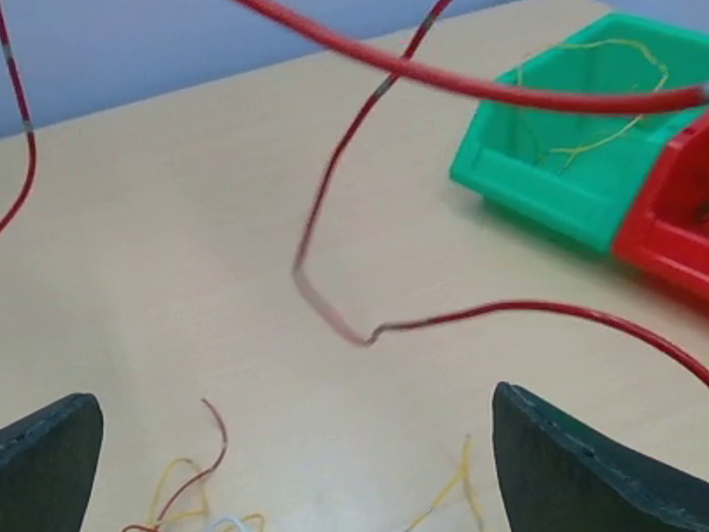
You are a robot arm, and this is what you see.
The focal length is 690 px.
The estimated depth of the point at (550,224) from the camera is 43 cm.
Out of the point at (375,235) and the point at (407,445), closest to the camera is the point at (407,445).
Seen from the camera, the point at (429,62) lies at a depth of 67 cm.
